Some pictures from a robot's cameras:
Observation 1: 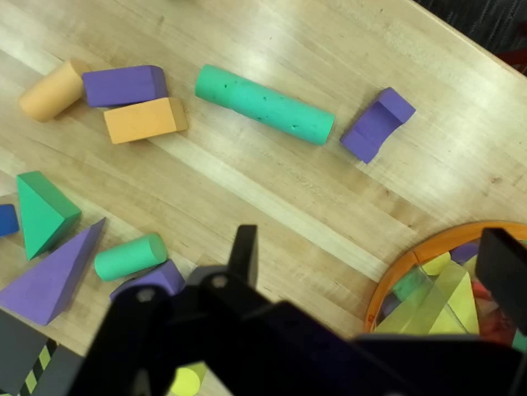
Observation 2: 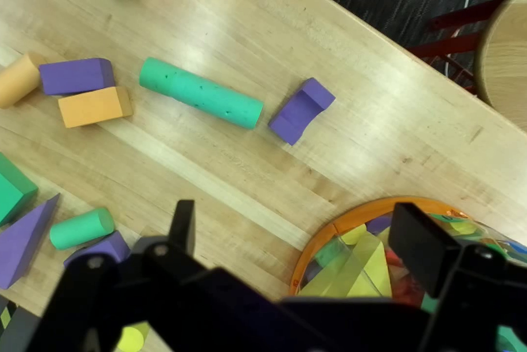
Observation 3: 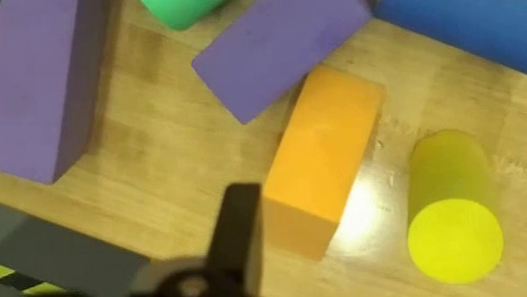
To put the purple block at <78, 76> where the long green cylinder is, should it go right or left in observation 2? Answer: right
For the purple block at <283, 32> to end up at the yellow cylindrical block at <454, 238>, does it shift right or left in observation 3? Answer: right
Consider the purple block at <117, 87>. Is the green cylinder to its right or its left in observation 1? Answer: right
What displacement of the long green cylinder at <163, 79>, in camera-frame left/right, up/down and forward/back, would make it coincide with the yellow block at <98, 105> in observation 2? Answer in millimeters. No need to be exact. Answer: left 82, down 32 and forward 6
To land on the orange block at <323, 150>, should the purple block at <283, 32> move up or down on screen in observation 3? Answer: down
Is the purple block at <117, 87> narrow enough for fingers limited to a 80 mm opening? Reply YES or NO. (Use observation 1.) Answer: YES
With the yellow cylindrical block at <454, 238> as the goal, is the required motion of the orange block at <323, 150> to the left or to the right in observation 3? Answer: right
